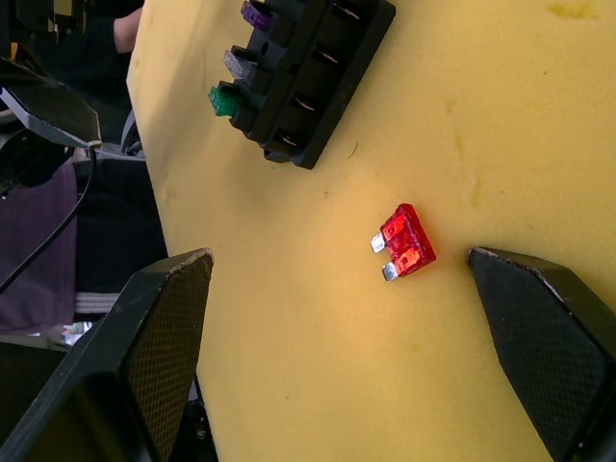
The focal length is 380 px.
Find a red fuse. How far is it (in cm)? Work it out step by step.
Position in the image: (405, 241)
Edge pixels: (388, 218), (412, 272)
Size in pixels = √((412 - 388)² + (272 - 218)²) = 59 px
Actual size ≈ 1.7 cm
Depth = focal length × actual size / size in pixels = 380 × 1.7 / 59 = 10.9 cm
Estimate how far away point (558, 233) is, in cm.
8.2
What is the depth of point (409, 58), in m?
0.118
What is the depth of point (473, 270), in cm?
9.5
